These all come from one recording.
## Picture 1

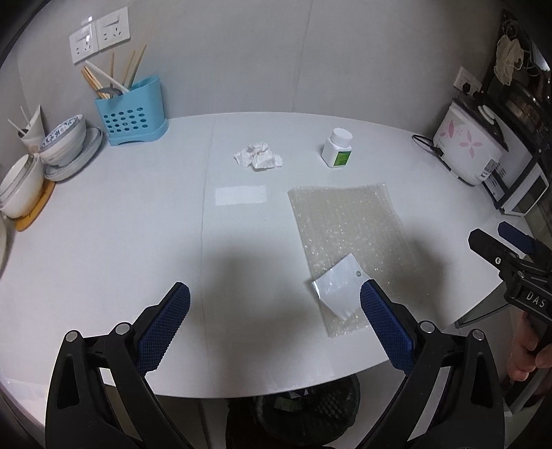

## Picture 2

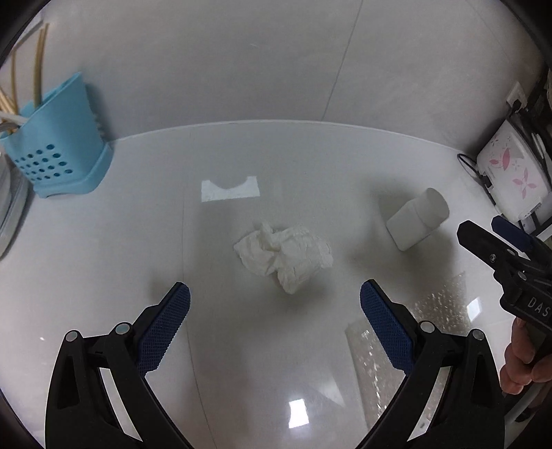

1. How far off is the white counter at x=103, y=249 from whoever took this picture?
approximately 161 millimeters
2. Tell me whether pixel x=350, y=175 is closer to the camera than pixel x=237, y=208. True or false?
false
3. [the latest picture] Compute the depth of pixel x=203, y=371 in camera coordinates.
approximately 130 millimeters
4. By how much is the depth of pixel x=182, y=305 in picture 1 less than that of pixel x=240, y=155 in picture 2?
140 millimeters
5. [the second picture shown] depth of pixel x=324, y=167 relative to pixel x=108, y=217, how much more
approximately 71 millimeters
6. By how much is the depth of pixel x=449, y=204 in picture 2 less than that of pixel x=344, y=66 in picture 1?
110 millimeters
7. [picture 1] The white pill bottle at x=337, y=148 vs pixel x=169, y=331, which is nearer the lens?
pixel x=169, y=331
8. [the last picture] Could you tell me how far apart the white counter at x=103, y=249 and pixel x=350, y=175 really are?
approximately 291 millimeters
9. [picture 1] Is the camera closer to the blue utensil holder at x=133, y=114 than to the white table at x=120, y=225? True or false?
false
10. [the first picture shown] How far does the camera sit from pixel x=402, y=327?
approximately 66 millimeters
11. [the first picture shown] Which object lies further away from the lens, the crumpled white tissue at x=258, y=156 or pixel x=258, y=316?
the crumpled white tissue at x=258, y=156
